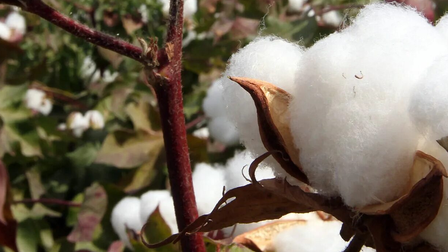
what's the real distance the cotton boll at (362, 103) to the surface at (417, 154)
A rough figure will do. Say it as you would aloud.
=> two centimetres
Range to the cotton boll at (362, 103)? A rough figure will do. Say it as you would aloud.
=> twenty-six centimetres
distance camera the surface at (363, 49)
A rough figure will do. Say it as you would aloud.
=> twenty-six centimetres
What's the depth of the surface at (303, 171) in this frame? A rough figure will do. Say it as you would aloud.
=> twenty-seven centimetres
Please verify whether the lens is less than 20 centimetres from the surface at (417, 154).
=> no
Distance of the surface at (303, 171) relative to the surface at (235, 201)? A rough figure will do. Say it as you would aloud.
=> two centimetres
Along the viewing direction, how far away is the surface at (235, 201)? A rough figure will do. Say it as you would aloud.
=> twenty-seven centimetres
